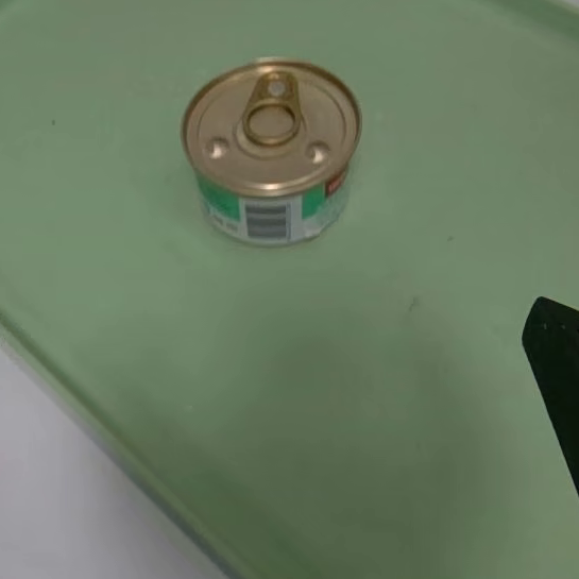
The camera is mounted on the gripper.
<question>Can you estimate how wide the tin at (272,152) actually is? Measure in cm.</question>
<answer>6.1 centimetres.</answer>
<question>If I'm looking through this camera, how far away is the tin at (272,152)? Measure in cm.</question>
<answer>25.0 centimetres.</answer>
